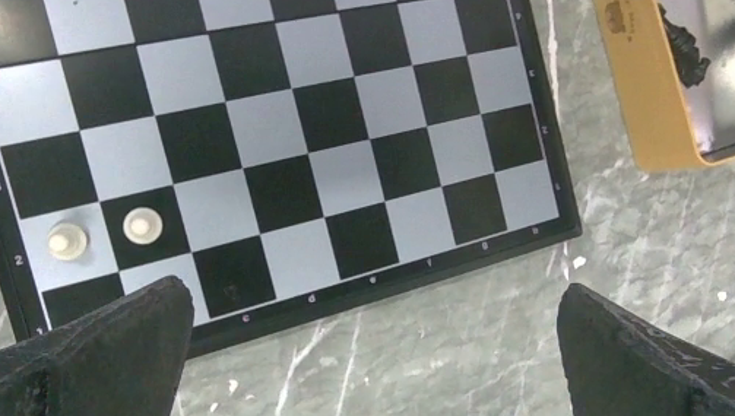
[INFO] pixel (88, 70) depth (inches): 11
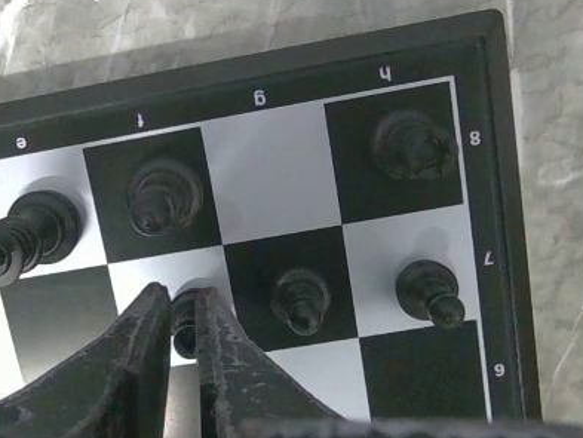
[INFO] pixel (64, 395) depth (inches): 3
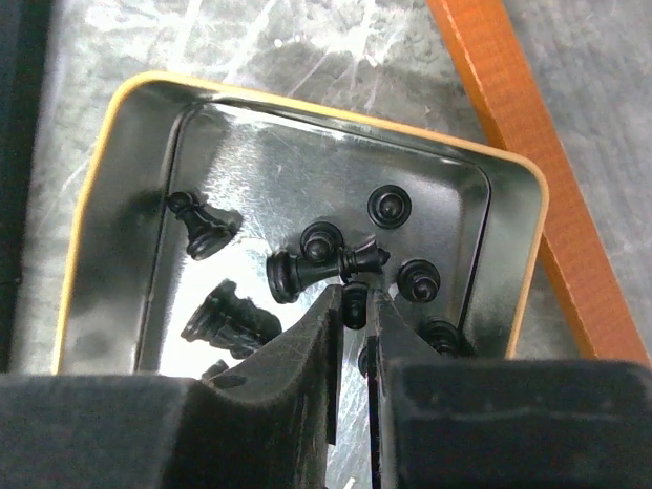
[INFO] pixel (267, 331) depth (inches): 7
